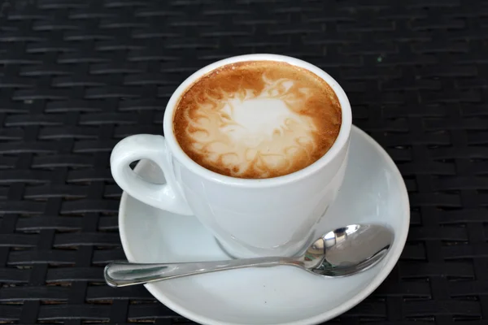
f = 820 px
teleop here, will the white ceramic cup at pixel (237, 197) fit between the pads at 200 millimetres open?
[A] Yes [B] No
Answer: [A]
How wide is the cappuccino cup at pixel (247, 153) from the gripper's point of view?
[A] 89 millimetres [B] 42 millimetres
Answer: [A]
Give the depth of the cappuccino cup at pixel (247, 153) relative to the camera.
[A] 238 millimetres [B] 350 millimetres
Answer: [B]
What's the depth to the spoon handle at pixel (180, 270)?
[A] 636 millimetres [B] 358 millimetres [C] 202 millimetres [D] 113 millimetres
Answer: [B]
